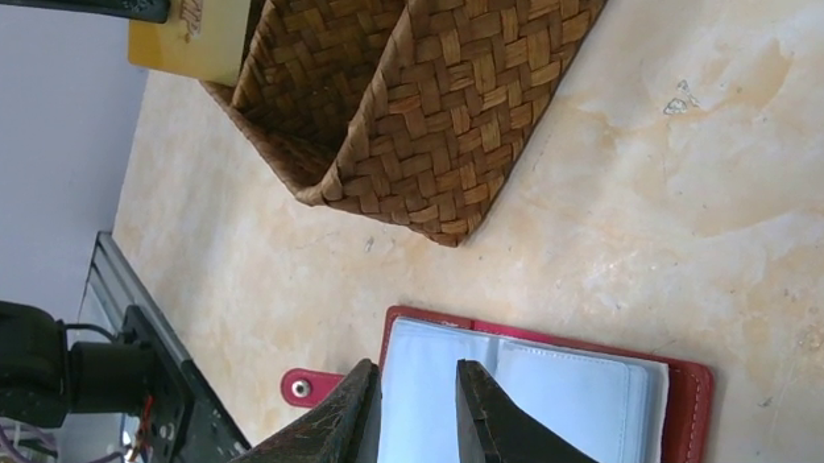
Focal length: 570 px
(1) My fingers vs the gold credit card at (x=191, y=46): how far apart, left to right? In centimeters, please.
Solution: Maybe 11.6 cm to the left.
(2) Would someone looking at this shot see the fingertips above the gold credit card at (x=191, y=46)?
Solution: No.
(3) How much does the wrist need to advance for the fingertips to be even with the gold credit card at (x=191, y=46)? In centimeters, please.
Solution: About 19.2 cm.
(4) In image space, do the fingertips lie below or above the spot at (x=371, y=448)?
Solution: In the image, the fingertips are above the spot at (x=371, y=448).
